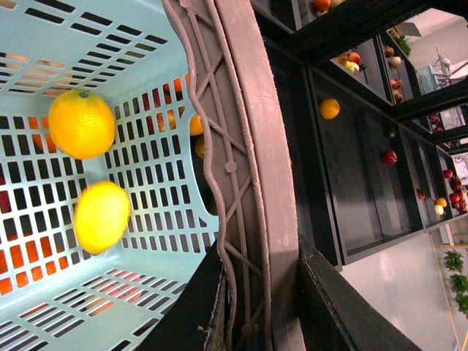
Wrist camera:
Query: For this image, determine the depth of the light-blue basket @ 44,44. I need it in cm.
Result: The light-blue basket @ 44,44 sits about 22.8 centimetres away.
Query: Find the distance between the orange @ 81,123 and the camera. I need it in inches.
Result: 11.1 inches, roughly.
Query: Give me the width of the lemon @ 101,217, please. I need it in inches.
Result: Just about 2.4 inches.
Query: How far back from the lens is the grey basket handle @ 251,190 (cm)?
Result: Approximately 8.1 centimetres.
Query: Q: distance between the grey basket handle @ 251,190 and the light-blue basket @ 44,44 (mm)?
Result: It's about 240 millimetres.
